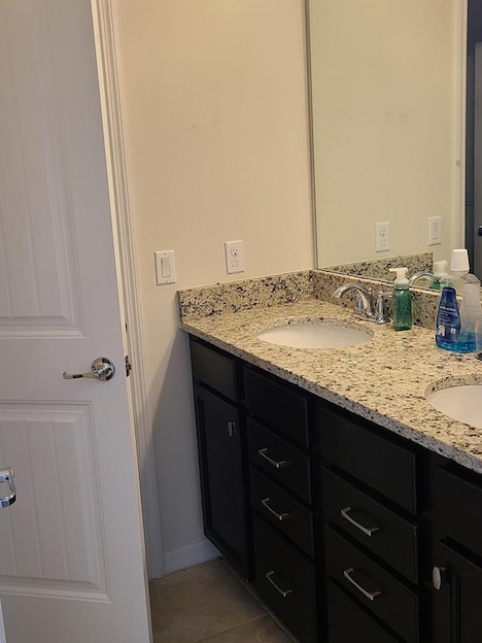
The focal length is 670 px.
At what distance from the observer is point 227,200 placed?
2.34m

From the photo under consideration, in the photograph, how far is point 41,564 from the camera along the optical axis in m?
1.94

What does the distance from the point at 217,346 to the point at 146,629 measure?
33.0 inches

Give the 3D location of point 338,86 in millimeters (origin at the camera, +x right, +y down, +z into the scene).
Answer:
(341, -827, 2355)

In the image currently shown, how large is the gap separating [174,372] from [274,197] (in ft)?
2.38

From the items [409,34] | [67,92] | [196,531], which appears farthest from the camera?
[196,531]

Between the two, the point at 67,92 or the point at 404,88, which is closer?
the point at 67,92

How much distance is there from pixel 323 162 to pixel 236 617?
1.59m

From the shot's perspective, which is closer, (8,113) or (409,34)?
(8,113)

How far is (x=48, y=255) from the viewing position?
174 cm

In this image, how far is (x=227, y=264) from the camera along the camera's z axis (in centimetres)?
238

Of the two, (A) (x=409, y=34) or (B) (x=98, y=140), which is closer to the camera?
(B) (x=98, y=140)

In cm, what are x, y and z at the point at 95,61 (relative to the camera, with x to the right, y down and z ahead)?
(-36, -64, 162)

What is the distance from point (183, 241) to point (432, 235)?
81 centimetres

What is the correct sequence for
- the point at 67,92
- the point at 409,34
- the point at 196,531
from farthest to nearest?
the point at 196,531, the point at 409,34, the point at 67,92

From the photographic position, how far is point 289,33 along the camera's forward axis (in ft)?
7.69

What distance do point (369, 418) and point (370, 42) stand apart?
140 centimetres

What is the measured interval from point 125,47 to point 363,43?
2.62ft

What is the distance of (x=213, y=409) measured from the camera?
2.24m

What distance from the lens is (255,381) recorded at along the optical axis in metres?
1.92

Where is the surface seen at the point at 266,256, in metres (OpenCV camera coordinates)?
(0.09, -0.24, 2.46)

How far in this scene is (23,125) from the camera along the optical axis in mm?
1662

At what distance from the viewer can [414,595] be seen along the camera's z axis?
1393 mm
